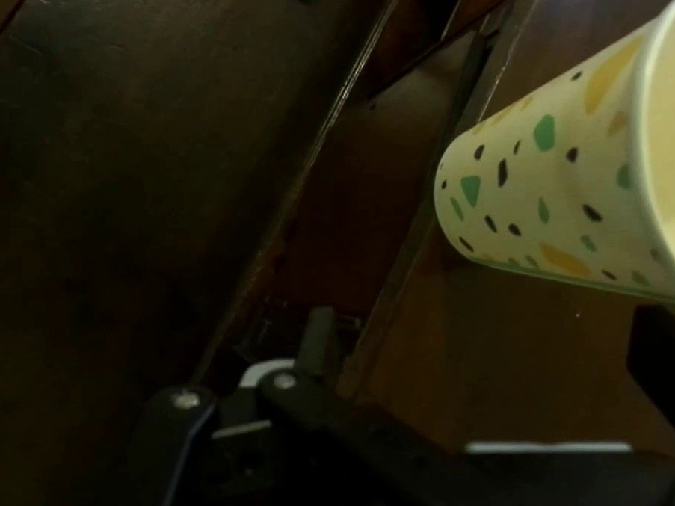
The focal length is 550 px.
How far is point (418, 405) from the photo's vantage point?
0.217 m

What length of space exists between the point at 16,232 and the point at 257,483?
14.20 inches

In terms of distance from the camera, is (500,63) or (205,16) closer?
(500,63)

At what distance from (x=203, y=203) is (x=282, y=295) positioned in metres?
0.104

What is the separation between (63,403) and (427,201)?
1.070 feet

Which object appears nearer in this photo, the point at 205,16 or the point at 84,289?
the point at 84,289

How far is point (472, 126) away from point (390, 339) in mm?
97

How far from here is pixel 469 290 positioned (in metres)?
0.226

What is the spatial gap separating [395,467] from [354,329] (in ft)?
0.552

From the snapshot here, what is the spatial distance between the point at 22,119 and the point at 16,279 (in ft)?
0.370

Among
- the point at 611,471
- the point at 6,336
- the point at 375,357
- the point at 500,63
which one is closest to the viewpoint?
the point at 611,471

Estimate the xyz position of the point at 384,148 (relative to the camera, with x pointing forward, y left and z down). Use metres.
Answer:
(0.329, -0.029, -0.063)

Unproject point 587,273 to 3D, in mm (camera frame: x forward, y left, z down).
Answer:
(153, -72, 6)

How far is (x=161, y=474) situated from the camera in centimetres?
9.0

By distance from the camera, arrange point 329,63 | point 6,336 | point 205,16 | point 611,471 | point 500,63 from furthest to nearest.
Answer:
point 329,63 > point 205,16 > point 6,336 > point 500,63 > point 611,471

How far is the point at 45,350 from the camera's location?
0.408m

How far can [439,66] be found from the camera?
0.295 meters

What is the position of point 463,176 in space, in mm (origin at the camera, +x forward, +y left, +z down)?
(197, -46, -28)

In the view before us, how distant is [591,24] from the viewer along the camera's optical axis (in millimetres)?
255

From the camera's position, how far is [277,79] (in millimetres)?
472

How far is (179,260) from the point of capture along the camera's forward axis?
44.2 centimetres

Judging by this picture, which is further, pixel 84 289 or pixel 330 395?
pixel 84 289

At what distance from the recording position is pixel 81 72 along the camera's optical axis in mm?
422
